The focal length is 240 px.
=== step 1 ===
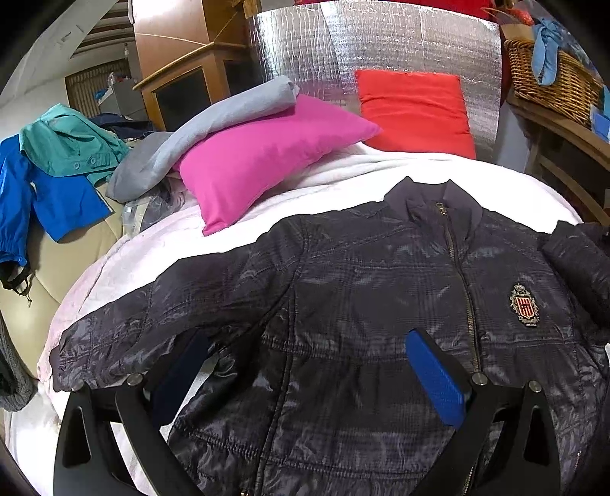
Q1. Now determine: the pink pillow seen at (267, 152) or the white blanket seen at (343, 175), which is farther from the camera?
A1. The white blanket.

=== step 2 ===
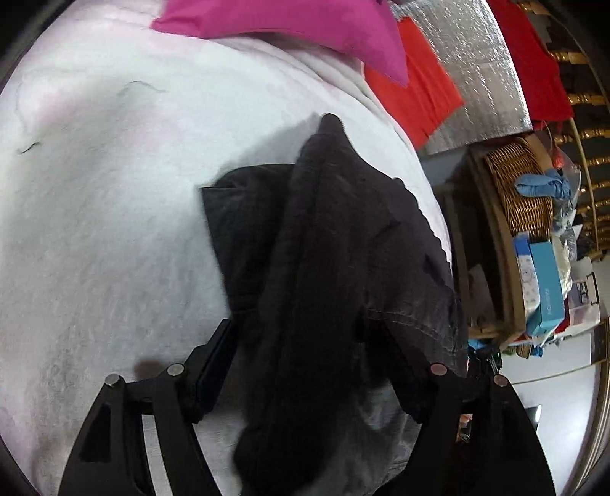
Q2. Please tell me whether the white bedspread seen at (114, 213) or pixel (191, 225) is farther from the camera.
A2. Pixel (191, 225).

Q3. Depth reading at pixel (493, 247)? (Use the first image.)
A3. 23.8 cm.

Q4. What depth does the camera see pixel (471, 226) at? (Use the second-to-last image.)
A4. 27.2 cm.

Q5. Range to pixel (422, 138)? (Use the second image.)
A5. 65.3 cm.

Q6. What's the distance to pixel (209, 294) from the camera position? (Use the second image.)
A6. 9.8 cm.

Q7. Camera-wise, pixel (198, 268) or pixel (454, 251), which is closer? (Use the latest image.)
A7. Pixel (198, 268).

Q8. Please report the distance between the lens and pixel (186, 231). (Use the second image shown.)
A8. 9.5 cm.

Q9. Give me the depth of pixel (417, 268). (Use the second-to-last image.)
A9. 24.0 cm.

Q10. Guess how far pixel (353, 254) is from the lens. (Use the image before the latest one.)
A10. 27.1 cm.

